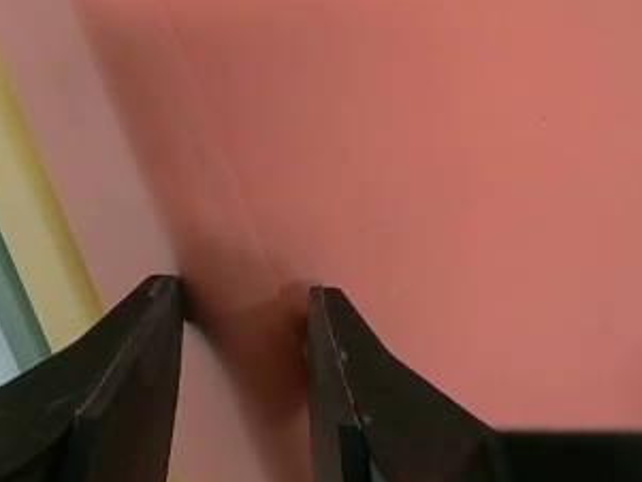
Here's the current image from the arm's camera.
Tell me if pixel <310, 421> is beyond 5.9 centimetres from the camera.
Yes
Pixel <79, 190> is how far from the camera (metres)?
0.167 metres
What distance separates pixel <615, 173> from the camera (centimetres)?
19.7 centimetres
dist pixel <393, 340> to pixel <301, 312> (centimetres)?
2.3 centimetres
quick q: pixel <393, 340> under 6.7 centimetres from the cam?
No
